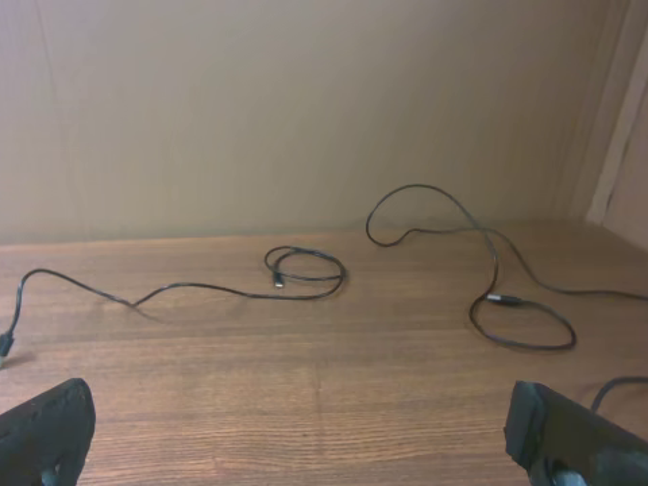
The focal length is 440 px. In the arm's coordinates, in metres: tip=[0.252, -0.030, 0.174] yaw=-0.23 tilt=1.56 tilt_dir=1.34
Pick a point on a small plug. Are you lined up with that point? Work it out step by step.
Small plug: at (4, 342)
Spot straight below the gripper: below the picture
Gap right in the picture ≈ -0.267 m
Gap up in the picture ≈ 0.234 m
Picture right, in the arm's axes = (cos(yaw), sin(yaw)) = (cos(-0.23), sin(-0.23)) = (0.974, -0.228)
Picture up, in the arm's axes = (-sin(yaw), cos(yaw)) = (0.228, 0.974)
Move = gap right × picture right + gap up × picture up = -0.267 × (0.974, -0.228) + 0.234 × (0.228, 0.974) = (-0.207, 0.289) m
New position = tip + move = (0.252, -0.030) + (-0.207, 0.289) = (0.045, 0.259) m
Distance to move = √((-0.207)² + 0.289²) = 0.355 m
Lined up (within 0.02 m)? 0.355 ≥ 0.02, so no
